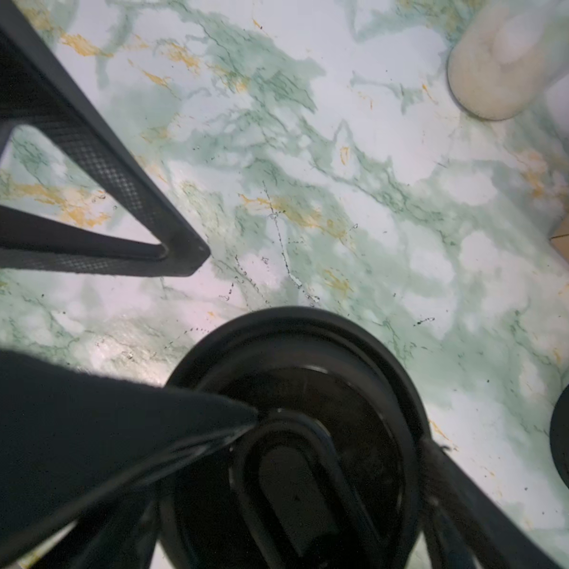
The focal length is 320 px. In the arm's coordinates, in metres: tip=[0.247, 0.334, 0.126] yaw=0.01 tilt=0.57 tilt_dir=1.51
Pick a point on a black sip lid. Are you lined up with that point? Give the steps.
Black sip lid: at (303, 375)
Where the gripper would land: (288, 456)
Gap right in the picture ≈ 0.003 m
Gap up in the picture ≈ 0.024 m
Picture right, in the arm's axes = (cos(yaw), sin(yaw)) = (cos(0.01), sin(0.01)) = (1.000, 0.010)
Picture up, in the arm's axes = (-sin(yaw), cos(yaw)) = (-0.010, 1.000)
Move = gap right · picture right + gap up · picture up = 0.003 · (1.000, 0.010) + 0.024 · (-0.010, 1.000) = (0.003, 0.024) m
Target = tip + move = (0.247, 0.334) + (0.003, 0.024) = (0.250, 0.358) m
Length of the move = √(0.003² + 0.024²) = 0.024 m
Lined up (within 0.02 m)? 0.024 ≥ 0.02, so no
